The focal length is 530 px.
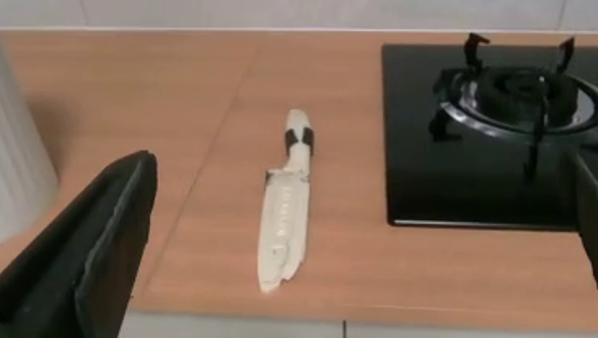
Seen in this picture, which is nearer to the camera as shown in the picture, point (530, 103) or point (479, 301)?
point (479, 301)

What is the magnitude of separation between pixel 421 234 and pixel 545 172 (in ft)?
0.52

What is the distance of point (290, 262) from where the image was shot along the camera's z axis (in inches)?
17.17

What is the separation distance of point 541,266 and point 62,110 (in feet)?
1.77

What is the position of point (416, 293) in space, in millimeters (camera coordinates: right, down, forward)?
(92, 97, 417)

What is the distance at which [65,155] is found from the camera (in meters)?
0.57

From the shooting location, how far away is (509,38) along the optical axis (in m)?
0.86

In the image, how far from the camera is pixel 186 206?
498 millimetres

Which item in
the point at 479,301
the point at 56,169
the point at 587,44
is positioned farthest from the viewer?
the point at 587,44

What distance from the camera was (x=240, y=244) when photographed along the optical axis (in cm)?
45.9

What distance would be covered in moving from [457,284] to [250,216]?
0.19m

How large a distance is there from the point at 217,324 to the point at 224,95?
0.28 meters

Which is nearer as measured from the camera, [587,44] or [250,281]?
[250,281]

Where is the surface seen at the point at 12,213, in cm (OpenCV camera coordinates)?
(-25.7, 4.0, 48.8)

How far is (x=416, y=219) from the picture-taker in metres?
0.47

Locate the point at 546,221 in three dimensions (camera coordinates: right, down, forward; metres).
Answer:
(0.219, 0.046, 0.465)

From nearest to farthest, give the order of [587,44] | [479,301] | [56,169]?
[479,301], [56,169], [587,44]

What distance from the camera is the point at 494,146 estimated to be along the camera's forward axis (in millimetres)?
557

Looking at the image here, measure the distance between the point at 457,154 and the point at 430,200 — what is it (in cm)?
8.2

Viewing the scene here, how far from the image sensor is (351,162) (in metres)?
0.54

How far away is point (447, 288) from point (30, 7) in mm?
893

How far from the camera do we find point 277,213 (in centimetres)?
47.1

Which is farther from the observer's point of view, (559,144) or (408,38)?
(408,38)
